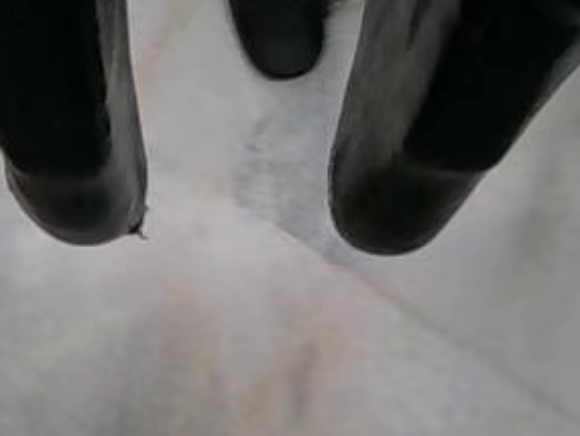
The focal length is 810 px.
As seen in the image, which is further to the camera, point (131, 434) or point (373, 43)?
point (131, 434)

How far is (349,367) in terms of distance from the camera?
65.8 cm

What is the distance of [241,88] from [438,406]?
30.1 cm

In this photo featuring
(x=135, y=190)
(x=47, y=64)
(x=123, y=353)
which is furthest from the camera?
(x=123, y=353)

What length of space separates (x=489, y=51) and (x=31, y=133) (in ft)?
0.125

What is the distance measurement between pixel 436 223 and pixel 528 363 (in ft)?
2.025

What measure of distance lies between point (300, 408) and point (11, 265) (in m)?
0.257

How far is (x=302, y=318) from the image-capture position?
0.649 metres

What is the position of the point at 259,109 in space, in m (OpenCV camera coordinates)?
(-0.024, -0.082, 0.630)

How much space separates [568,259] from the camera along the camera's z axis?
0.665 m

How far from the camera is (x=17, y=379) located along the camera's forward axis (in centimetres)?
62.4

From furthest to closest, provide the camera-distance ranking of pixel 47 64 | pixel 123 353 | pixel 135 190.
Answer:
pixel 123 353 > pixel 135 190 > pixel 47 64

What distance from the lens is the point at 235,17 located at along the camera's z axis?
0.617 meters

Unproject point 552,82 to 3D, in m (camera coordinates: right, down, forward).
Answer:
(0.021, -0.011, 0.070)

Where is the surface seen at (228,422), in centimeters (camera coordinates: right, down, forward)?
(-5.0, 16.6, 64.9)

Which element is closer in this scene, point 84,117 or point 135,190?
point 84,117

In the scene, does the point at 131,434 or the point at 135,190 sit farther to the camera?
the point at 131,434

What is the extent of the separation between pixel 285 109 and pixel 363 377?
0.731 feet

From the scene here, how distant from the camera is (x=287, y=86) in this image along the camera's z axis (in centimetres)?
62.9

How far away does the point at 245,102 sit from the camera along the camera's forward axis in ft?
2.060

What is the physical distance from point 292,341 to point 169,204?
145mm

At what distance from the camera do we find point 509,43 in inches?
2.55

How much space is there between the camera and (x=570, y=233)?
0.663m
